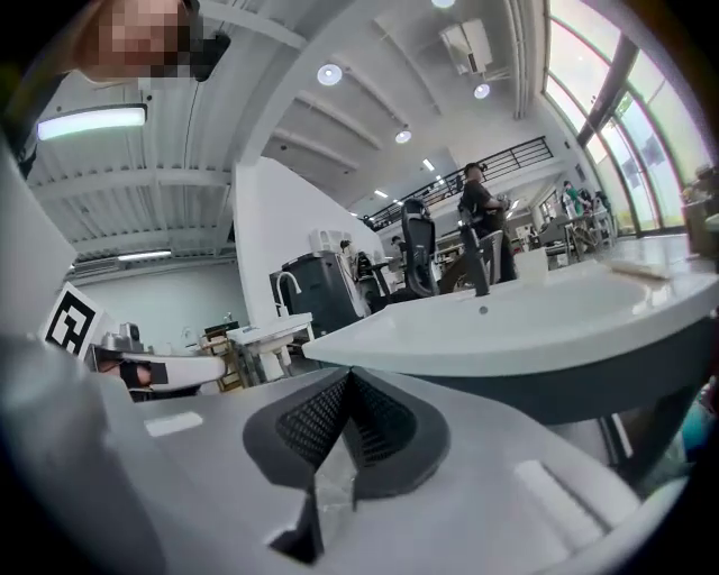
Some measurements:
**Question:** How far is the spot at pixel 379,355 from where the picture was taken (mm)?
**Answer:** 231 millimeters

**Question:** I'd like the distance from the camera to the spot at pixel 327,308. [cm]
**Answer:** 156.3 centimeters

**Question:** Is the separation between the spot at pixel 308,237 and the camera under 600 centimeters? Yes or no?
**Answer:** Yes

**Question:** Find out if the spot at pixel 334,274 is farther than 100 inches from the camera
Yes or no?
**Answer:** No

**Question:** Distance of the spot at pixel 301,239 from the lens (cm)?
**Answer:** 299.0 centimeters

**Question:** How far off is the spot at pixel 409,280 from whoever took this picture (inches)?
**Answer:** 46.8 inches

